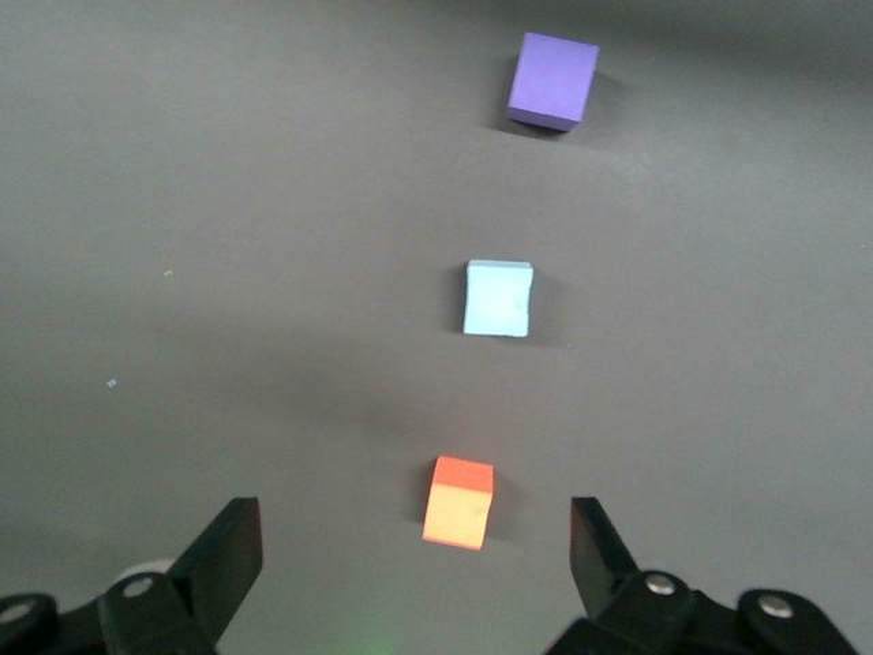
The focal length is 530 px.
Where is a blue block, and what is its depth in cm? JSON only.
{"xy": [497, 296], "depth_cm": 49.4}
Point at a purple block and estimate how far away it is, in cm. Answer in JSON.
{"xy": [554, 81], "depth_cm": 43.6}
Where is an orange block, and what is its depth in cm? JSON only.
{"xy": [459, 500], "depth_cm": 52.3}
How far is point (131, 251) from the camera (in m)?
0.564
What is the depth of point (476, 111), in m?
0.502
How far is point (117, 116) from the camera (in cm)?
53.5
